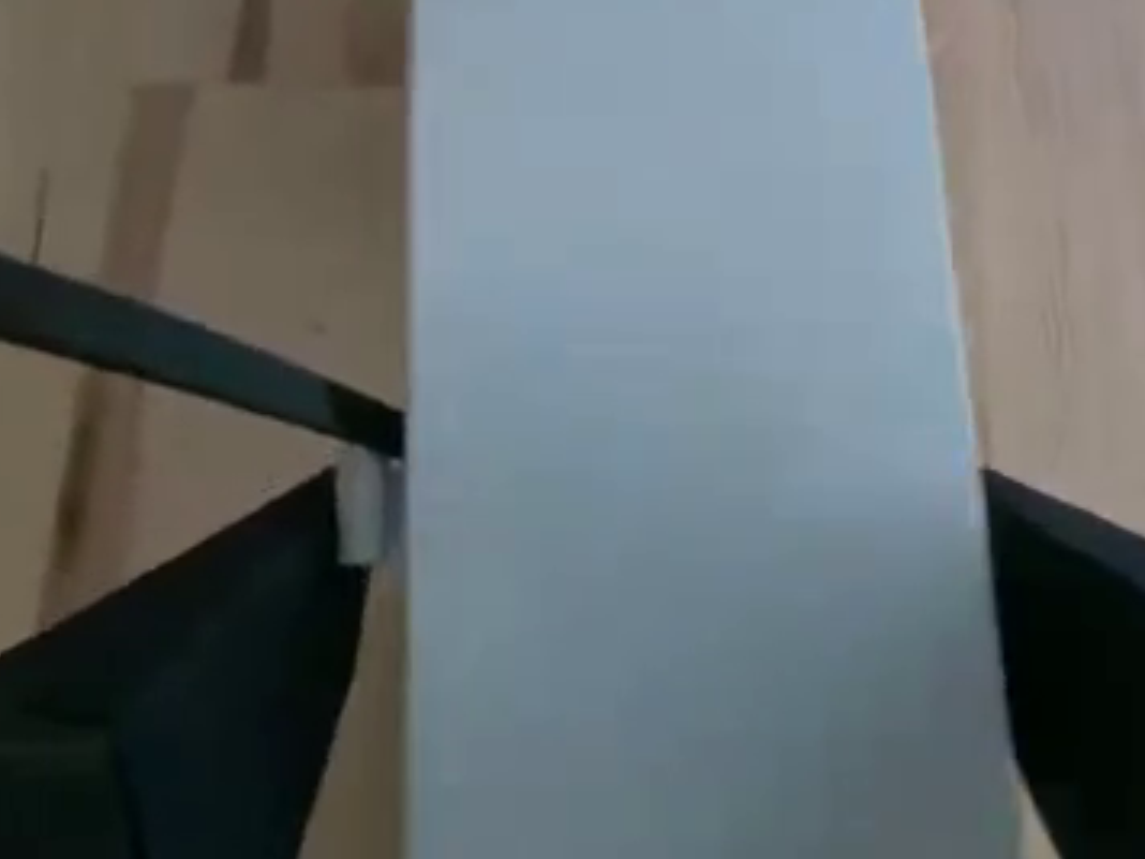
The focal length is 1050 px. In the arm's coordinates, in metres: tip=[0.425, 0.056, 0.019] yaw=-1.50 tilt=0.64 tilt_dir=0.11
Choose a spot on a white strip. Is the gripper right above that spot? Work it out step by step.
White strip: at (705, 686)
Spot straight below the gripper: (666, 517)
Gap right in the picture ≈ 0.002 m
Gap up in the picture ≈ -0.016 m
Picture right, in the arm's axes = (cos(yaw), sin(yaw)) = (cos(-1.50), sin(-1.50)) = (0.071, -0.997)
Picture up, in the arm's axes = (-sin(yaw), cos(yaw)) = (0.997, 0.071)
Move = gap right × picture right + gap up × picture up = 0.002 × (0.071, -0.997) + (-0.016) × (0.997, 0.071) = (-0.016, -0.003) m
Target = tip + move = (0.425, 0.056) + (-0.016, -0.003) = (0.409, 0.053) m
Distance to move = √((-0.016)² + (-0.003)²) = 0.016 m
Lined up (within 0.02 m)? 0.016 < 0.02, so yes
